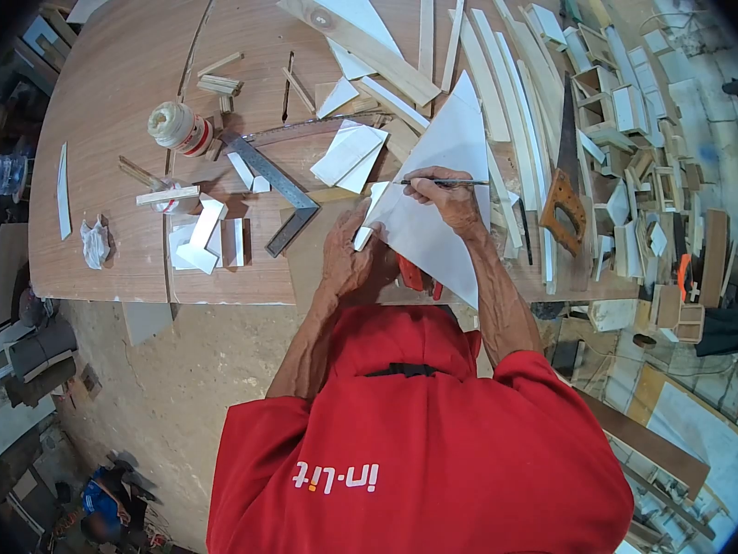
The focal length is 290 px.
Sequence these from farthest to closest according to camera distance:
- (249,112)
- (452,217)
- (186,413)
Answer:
(186,413), (249,112), (452,217)

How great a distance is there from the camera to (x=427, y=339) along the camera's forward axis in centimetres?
42.2

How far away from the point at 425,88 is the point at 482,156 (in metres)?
0.17

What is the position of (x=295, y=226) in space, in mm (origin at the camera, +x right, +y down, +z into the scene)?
(-123, -84, 459)

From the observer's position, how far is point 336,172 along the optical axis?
45.2cm

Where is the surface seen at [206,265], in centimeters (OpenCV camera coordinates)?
(-28.1, -2.1, 43.4)

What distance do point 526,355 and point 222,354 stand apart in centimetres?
140.8

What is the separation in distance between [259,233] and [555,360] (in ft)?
5.92

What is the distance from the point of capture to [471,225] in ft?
1.23

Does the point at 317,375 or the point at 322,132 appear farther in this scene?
the point at 322,132

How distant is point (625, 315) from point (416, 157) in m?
0.77

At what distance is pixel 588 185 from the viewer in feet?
1.59

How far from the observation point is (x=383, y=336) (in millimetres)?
428

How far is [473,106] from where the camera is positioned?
1.466 ft

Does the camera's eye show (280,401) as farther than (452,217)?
No

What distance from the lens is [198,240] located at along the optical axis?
1.412ft

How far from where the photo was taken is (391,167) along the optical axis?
481mm

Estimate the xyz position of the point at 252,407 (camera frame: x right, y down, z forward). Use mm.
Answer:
(-159, 176, 335)

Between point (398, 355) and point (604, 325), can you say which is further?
point (604, 325)

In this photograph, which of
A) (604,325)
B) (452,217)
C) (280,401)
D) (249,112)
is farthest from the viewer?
(604,325)

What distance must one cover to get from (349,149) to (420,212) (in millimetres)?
166

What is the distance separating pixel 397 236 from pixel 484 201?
0.19 metres

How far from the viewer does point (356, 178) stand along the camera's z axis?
457 millimetres
